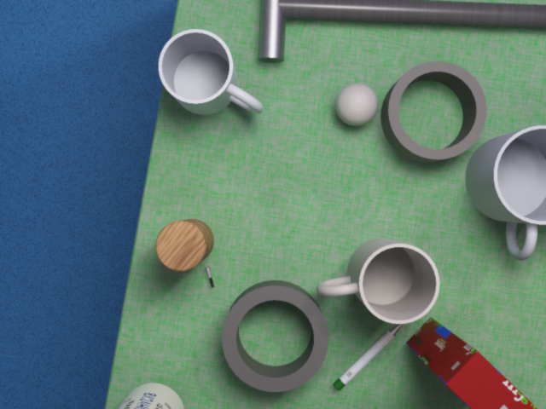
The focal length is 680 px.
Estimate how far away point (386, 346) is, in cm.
71.5
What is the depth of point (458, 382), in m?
0.55
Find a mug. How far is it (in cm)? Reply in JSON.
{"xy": [388, 280], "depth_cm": 71.1}
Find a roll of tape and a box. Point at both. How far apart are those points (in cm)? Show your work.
Roll of tape: pixel (467, 100), depth ≈ 69.1 cm
Box: pixel (465, 370), depth ≈ 54.8 cm
Gap in the image plane ≈ 24.2 cm
Depth gap = 69.1 - 54.8 = 14.3 cm
Total distance = √(gap in the image plane² + depth gap²) = √(24.2² + 14.3²) = 28.1 cm
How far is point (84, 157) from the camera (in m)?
1.44
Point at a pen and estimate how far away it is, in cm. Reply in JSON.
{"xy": [366, 358], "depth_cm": 70.5}
